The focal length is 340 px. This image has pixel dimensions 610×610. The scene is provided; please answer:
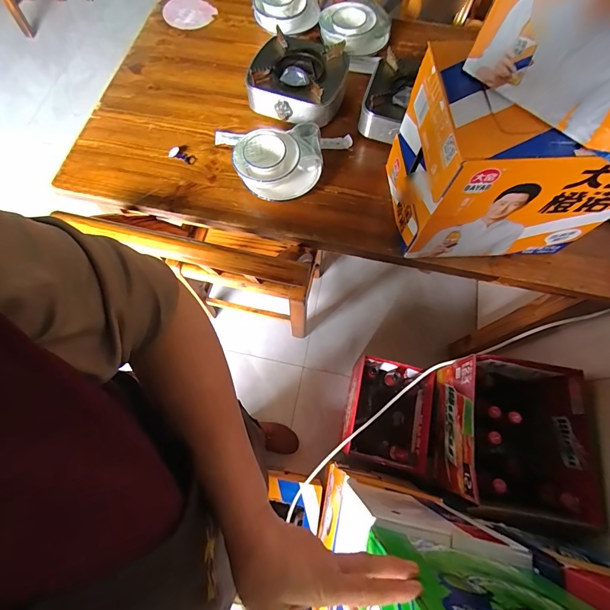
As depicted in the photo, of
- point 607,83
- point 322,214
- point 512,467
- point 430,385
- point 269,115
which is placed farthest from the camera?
point 430,385

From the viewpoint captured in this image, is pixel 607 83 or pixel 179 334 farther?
pixel 607 83

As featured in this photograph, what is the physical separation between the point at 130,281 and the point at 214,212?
0.422 m

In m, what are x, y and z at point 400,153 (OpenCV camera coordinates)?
(0.171, -0.275, 0.612)

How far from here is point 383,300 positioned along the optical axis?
1.304 m

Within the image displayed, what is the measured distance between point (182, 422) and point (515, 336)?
810 millimetres

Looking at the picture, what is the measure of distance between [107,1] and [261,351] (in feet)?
6.819

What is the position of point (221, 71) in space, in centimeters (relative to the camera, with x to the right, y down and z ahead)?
(-19.3, -54.0, 76.6)

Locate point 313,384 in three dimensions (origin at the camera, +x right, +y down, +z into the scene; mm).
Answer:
(27, 277, 1223)

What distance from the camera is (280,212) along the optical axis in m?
0.639

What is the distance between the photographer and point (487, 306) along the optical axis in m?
1.229

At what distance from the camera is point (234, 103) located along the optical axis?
2.369 feet

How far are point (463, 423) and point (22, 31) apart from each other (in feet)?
8.492

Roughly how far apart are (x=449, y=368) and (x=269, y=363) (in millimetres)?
624

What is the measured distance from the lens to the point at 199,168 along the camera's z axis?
2.201 ft

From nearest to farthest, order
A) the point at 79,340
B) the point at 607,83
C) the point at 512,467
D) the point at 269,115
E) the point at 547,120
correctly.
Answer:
the point at 79,340, the point at 607,83, the point at 547,120, the point at 269,115, the point at 512,467

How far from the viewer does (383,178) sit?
26.41 inches

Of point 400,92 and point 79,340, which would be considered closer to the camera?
point 79,340

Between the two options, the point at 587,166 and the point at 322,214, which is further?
the point at 322,214

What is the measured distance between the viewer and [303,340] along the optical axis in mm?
1317

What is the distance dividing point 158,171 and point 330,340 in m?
0.850

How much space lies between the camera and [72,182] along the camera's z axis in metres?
0.653

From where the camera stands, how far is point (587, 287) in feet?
1.936
